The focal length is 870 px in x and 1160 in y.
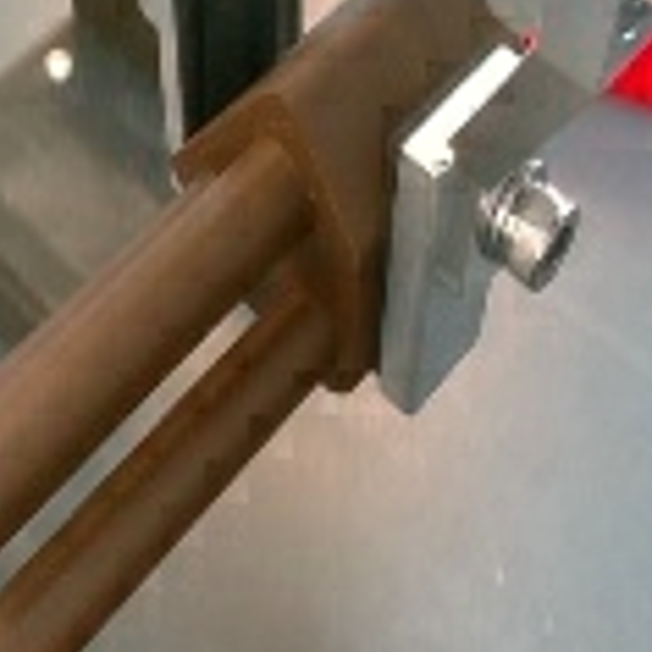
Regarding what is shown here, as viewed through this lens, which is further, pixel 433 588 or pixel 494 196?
pixel 433 588

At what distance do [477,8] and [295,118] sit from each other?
35 mm

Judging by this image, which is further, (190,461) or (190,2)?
(190,2)

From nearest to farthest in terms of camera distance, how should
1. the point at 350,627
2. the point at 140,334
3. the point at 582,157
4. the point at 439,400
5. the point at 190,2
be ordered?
the point at 140,334 → the point at 190,2 → the point at 350,627 → the point at 439,400 → the point at 582,157

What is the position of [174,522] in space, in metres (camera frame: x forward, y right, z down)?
(0.114, -0.020, 0.020)

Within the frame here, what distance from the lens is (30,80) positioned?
13.05 inches

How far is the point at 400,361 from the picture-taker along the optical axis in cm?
12.3

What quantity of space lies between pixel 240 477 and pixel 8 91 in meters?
0.159

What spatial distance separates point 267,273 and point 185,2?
0.125 feet

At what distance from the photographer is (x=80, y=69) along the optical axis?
1.099ft

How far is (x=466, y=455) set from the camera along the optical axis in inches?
10.09

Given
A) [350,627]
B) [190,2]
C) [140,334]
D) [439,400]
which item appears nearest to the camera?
[140,334]

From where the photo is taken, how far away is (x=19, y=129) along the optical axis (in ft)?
1.044

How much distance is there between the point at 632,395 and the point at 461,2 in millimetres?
162

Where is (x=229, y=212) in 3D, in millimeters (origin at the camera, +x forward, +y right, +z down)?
(113, -13, -11)

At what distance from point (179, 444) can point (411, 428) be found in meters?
0.154

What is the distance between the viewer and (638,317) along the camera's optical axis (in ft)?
0.930

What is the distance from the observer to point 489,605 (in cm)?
23.2

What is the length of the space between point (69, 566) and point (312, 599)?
0.432ft

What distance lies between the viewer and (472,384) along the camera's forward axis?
0.269 metres

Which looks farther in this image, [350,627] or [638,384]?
[638,384]

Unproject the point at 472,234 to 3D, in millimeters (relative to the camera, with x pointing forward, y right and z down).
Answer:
(110, 18, -8)

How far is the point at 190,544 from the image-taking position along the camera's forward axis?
0.241 metres
